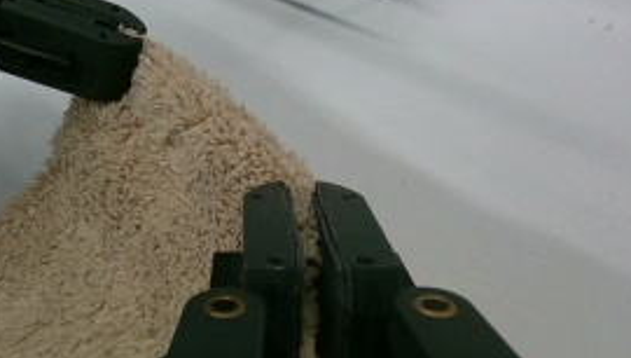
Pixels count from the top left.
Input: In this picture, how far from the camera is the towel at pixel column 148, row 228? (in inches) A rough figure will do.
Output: 6 in.
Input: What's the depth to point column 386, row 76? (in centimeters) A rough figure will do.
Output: 20 cm.
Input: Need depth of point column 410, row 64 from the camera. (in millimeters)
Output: 201 mm.
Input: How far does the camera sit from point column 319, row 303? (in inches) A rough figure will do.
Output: 4 in.
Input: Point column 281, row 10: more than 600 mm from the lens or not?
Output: No.
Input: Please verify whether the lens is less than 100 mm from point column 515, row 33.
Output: No.
